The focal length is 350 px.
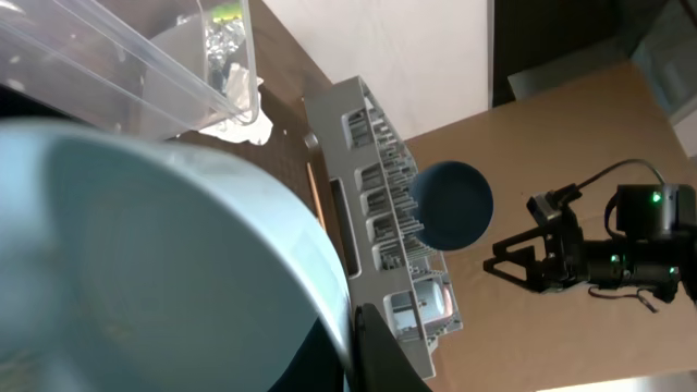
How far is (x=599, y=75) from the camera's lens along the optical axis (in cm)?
101.7

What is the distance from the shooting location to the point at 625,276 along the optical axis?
0.404m

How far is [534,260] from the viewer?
416 millimetres

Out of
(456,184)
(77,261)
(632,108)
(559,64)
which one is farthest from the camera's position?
(559,64)

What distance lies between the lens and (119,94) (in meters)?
0.163

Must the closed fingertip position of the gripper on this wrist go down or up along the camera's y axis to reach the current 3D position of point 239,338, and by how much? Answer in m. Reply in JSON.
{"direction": "down", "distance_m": 0.018}

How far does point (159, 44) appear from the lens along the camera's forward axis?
0.258 m

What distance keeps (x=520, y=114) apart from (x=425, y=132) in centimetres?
29.4

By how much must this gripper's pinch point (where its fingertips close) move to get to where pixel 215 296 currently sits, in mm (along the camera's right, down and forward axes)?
(-48, 3, 32)

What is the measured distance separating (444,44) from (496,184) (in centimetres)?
48.2

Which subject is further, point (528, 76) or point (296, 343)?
point (528, 76)

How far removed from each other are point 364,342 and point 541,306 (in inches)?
42.57

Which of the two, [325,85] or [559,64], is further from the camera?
[559,64]

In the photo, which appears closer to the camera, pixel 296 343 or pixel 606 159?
pixel 296 343

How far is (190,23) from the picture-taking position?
0.815 feet

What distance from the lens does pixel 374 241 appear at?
0.507m

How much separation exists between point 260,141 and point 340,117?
0.752 ft

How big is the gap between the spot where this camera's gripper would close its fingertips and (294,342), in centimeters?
3.8

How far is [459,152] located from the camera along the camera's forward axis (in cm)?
113.9

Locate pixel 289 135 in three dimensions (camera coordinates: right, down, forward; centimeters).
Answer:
(-8.5, -8.4, 48.7)

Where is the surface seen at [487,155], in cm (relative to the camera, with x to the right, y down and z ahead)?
(42.5, -12.8, 110.1)

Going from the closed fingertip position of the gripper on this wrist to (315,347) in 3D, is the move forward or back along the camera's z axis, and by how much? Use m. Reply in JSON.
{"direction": "back", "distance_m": 0.027}

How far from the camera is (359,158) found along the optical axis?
21.10 inches

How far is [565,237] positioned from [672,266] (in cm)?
12.2

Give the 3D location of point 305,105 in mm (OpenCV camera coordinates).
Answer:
(-76, -152, 591)

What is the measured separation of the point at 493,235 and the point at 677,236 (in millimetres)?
665

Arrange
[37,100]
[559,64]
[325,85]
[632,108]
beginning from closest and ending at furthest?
[37,100] → [325,85] → [632,108] → [559,64]
